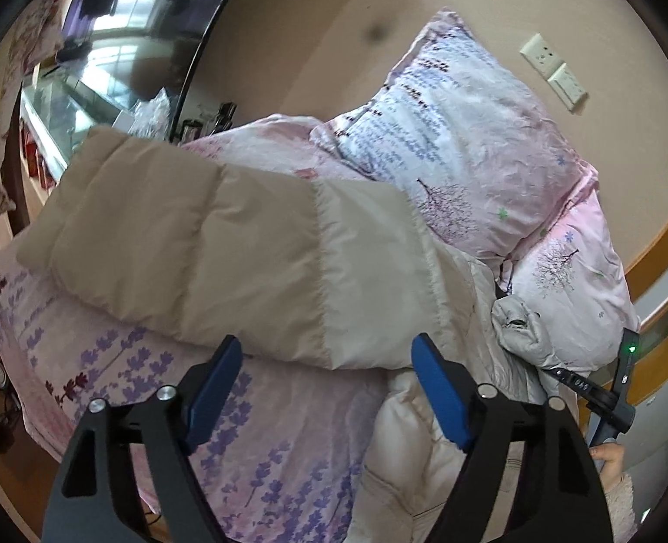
What is the depth value of the beige sleeve at (190, 248)?
Options: 466 millimeters | 151 millimeters | 265 millimeters | 86 millimeters
Answer: 151 millimeters
How much distance separates the camera from the spot at (326, 132)?
Options: 411 millimeters | 204 millimeters
Answer: 411 millimeters
How far is the spot at (483, 470) from where the picture was taken?
Options: 26 millimeters | 43 millimeters
Answer: 43 millimeters
